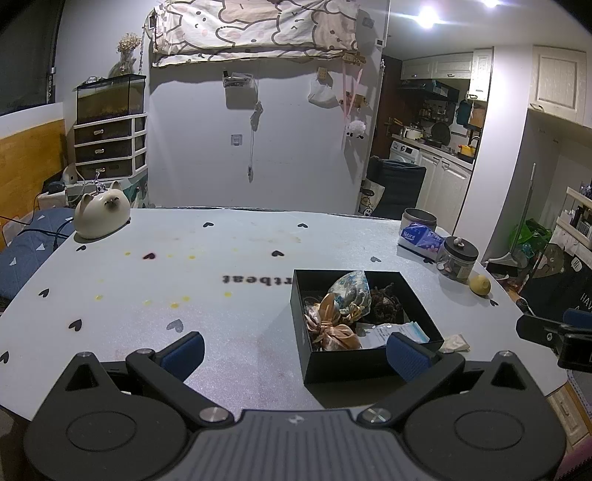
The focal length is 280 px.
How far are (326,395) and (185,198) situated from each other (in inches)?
51.74

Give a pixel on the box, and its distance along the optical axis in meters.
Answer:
[344,365], 0.335 meters

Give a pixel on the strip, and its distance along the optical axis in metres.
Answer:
[457,342], 0.426 metres

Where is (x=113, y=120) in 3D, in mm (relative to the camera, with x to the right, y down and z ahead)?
(-790, -652, 878)

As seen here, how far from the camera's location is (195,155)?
1250 mm

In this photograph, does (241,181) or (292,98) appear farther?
(241,181)

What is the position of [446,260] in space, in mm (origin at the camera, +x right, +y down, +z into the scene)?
(379, -25, 621)

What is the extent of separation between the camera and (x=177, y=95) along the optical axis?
1.052 metres

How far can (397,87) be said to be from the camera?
2.806 metres

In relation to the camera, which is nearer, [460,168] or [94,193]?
[94,193]

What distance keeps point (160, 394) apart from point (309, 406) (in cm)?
29.7

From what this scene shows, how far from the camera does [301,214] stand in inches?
32.52

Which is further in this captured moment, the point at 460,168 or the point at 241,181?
the point at 460,168

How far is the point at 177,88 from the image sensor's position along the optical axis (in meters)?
1.033

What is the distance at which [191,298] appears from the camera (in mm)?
468

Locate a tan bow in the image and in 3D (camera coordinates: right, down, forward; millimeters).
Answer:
(329, 328), at (46, 77, 358)

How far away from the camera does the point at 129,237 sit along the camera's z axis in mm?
615

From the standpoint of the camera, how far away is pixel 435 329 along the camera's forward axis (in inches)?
14.42

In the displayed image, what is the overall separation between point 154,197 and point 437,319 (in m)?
1.430

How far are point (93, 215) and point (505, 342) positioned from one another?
1003 millimetres
